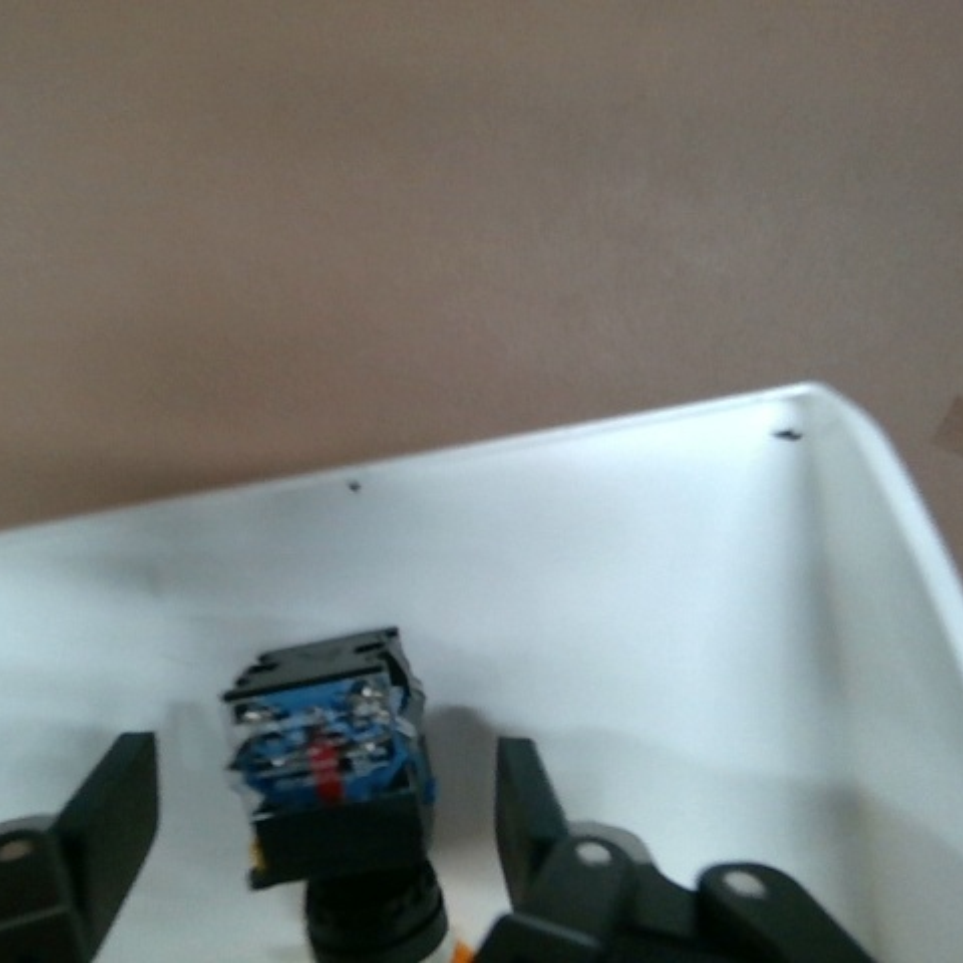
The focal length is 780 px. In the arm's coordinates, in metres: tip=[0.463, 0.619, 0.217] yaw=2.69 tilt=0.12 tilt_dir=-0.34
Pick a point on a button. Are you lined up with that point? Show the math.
Button: pixel (328, 753)
Where the gripper would land: (331, 767)
Error right in the picture ≈ 0.000 m
Error up in the picture ≈ 0.003 m
Picture right, in the arm's axes = (cos(yaw), sin(yaw)) = (cos(2.69), sin(2.69)) = (-0.900, 0.436)
Picture up, in the arm's axes = (-sin(yaw), cos(yaw)) = (-0.436, -0.900)
Move = error right × picture right + error up × picture up = 0.000 × (-0.900, 0.436) + 0.003 × (-0.436, -0.900) = (-0.001, -0.003) m
Goal = tip + move = (0.463, 0.619) + (-0.001, -0.003) = (0.462, 0.616) m
Length of the move = √((-0.001)² + (-0.003)²) = 0.003 m
Lined up (within 0.02 m)? 0.003 < 0.02, so yes
